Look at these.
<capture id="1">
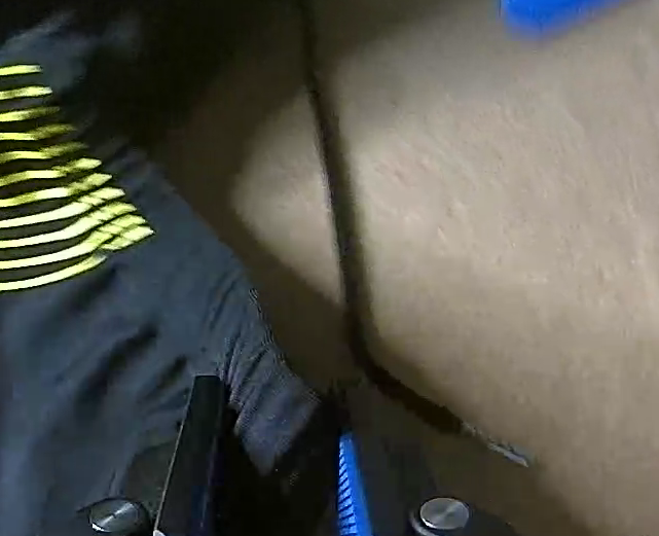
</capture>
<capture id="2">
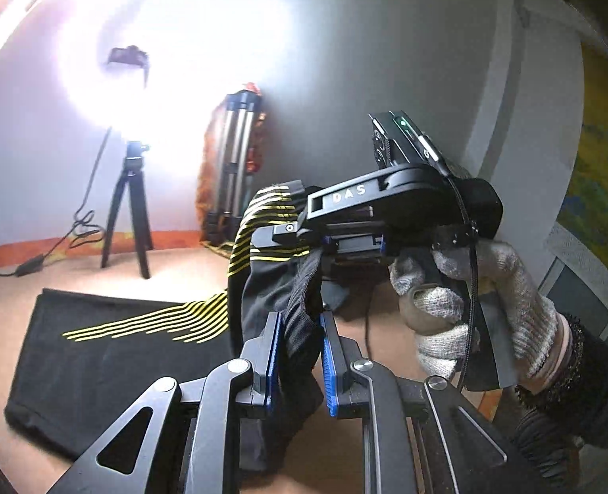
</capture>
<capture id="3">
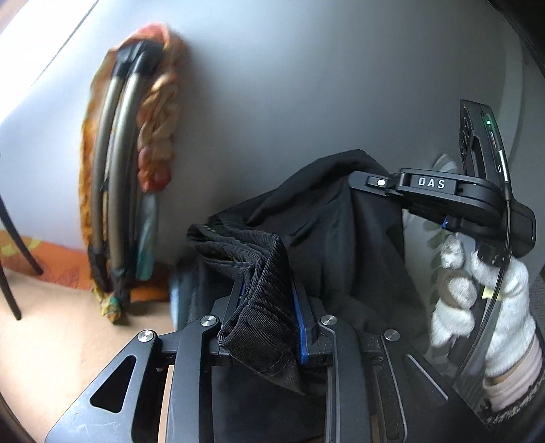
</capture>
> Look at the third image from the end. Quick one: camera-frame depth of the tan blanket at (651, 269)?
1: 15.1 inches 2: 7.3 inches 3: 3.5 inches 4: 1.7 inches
2: 7.3 inches
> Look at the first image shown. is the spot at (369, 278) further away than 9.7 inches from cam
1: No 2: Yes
1: No
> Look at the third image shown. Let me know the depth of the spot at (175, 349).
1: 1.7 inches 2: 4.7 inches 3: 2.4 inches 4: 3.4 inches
3: 2.4 inches
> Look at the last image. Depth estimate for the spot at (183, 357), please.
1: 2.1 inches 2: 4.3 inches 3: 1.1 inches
1: 2.1 inches
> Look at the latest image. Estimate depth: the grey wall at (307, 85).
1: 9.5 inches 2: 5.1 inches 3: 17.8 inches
1: 9.5 inches
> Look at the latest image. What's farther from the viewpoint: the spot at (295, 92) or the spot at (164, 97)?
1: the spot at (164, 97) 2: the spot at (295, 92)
2: the spot at (295, 92)
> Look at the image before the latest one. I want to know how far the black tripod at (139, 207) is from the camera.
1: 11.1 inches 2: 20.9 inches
1: 11.1 inches
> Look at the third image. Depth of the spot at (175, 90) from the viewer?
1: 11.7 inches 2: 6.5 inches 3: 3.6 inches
2: 6.5 inches
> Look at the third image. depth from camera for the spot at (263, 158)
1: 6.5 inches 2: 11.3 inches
2: 11.3 inches
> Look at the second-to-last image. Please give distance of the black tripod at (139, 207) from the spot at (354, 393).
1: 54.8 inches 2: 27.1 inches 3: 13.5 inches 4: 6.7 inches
3: 13.5 inches
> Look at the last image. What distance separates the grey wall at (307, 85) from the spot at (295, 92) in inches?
0.8 inches
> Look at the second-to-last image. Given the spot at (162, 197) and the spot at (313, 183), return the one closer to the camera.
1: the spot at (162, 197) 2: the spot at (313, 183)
1: the spot at (162, 197)
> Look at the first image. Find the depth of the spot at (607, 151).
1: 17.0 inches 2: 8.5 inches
2: 8.5 inches
